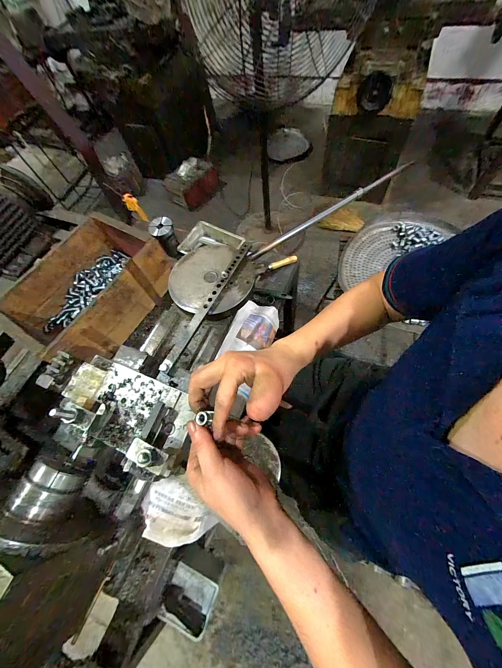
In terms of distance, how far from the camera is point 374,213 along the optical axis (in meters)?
1.799

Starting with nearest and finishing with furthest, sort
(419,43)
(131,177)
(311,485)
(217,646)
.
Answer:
(311,485) < (217,646) < (419,43) < (131,177)

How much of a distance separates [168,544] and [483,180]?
2.606 m

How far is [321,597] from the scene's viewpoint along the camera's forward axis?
0.226 meters

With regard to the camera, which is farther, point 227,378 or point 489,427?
point 227,378

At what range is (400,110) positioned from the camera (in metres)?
1.333

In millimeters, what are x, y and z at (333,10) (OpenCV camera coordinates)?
(353, -1392, 1078)

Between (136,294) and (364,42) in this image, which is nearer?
(136,294)

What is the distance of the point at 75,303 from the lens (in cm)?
68.3

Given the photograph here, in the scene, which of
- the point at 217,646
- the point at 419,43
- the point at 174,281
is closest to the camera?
the point at 174,281

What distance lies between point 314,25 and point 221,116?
3.330ft

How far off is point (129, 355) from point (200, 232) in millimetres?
453

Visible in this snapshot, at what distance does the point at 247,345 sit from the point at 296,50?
185.1cm

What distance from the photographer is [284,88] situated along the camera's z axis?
73.81 inches

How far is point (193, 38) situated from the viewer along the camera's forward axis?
1.359m

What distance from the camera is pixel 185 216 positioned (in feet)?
6.464

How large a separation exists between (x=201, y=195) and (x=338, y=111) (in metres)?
1.015

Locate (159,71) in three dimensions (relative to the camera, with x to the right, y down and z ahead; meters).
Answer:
(-0.568, -1.632, 1.560)

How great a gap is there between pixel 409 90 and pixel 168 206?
1.583 metres

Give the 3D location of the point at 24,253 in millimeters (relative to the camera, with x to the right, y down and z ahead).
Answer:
(-664, -236, 736)

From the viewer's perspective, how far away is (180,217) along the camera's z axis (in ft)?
6.437

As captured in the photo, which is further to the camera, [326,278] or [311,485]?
[326,278]

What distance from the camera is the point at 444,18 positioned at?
105.8cm
